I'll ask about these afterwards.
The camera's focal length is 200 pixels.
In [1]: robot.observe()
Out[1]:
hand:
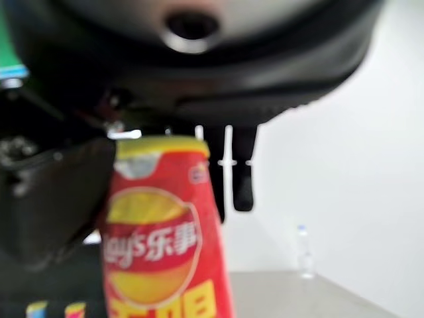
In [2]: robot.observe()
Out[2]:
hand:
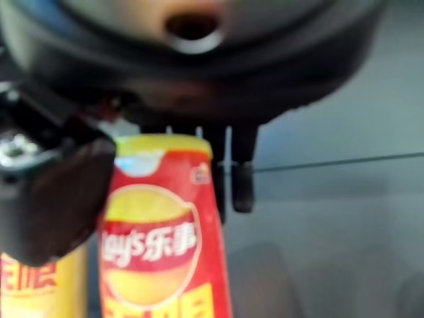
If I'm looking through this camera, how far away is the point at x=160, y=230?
0.09 m.
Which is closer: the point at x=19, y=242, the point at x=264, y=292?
The point at x=19, y=242.
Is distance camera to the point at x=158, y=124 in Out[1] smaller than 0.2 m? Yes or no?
Yes.
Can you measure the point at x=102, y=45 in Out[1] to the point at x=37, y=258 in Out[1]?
0.07 m.
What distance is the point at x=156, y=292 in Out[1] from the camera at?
0.08 m.
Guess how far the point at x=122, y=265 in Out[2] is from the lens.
0.08 m.
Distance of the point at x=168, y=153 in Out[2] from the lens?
0.09 m.
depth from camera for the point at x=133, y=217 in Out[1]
0.08 m.
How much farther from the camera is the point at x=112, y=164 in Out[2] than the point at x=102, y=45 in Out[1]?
0.04 m.
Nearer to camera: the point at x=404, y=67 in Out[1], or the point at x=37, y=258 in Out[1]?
The point at x=37, y=258 in Out[1].
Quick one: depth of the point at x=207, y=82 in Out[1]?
0.06 m.
